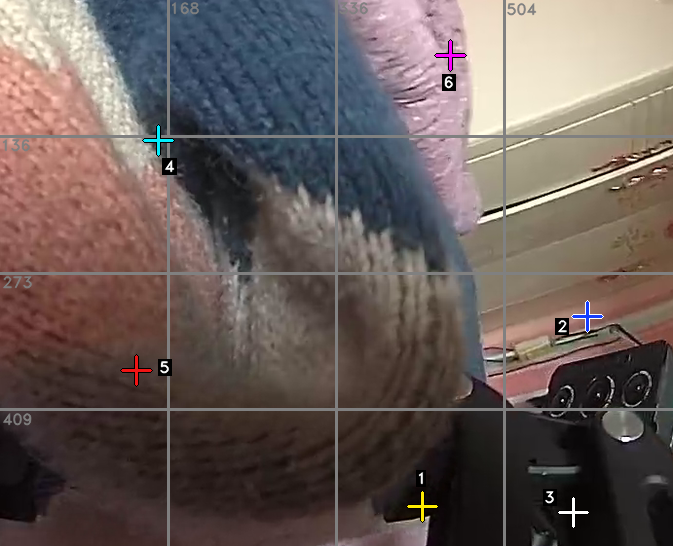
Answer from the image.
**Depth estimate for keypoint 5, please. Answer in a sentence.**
Keypoint 5 sits about 79 millimeters away.

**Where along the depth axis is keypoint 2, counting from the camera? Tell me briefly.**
About 2732 millimeters from the camera.

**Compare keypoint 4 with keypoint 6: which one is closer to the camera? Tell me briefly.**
Going with keypoint 4.

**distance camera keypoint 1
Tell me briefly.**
Approximately 86 millimeters.

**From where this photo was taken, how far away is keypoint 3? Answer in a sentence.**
It's about 84 millimeters away.

